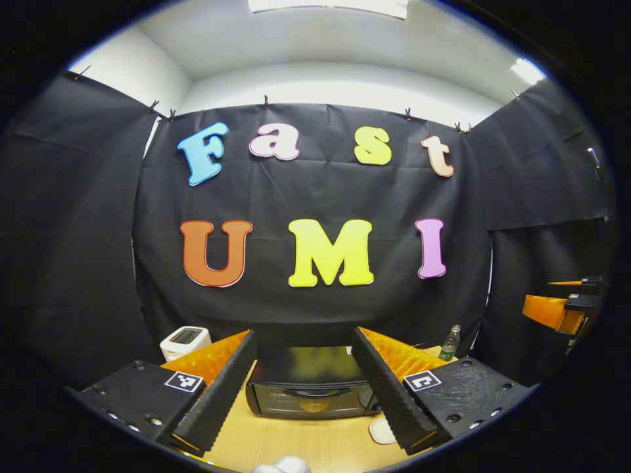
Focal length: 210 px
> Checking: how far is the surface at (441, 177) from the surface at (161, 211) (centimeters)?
133.2 centimeters
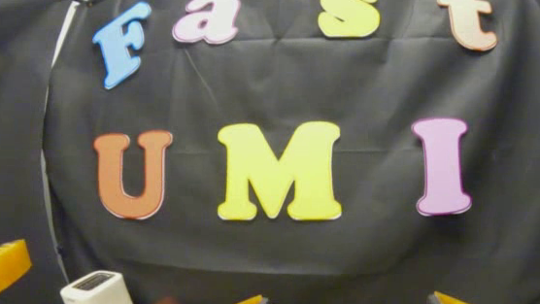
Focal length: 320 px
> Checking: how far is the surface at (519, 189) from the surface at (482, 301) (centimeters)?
41.2 centimeters
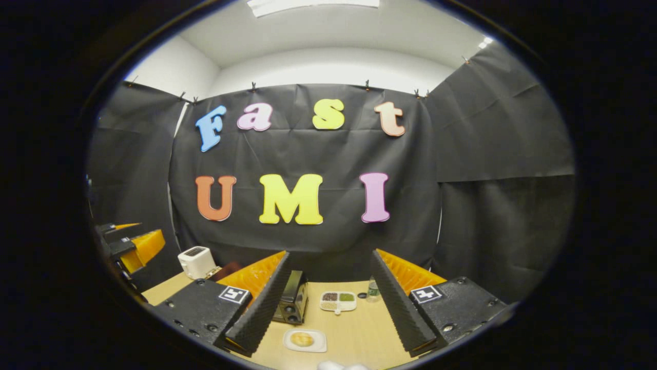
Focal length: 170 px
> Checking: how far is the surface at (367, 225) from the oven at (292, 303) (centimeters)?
60.9 centimeters
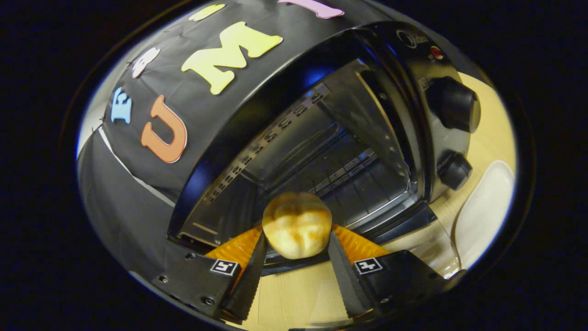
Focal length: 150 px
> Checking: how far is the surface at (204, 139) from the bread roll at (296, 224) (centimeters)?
56.6 centimeters
